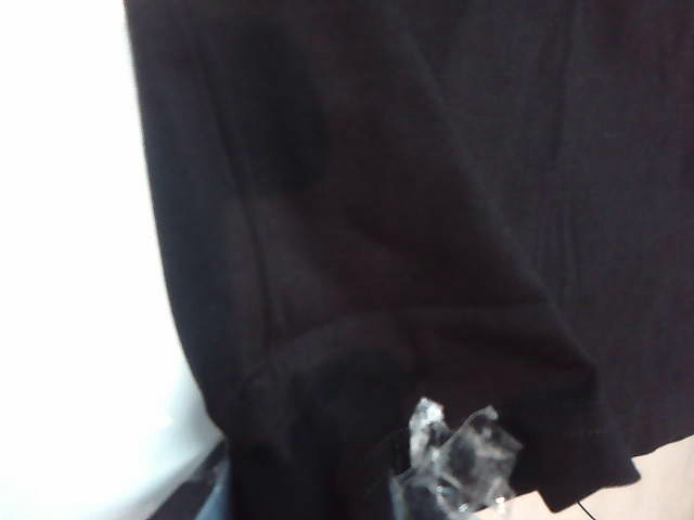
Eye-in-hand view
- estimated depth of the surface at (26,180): 7 cm.
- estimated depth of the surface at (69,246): 8 cm.
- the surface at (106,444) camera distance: 9 cm.
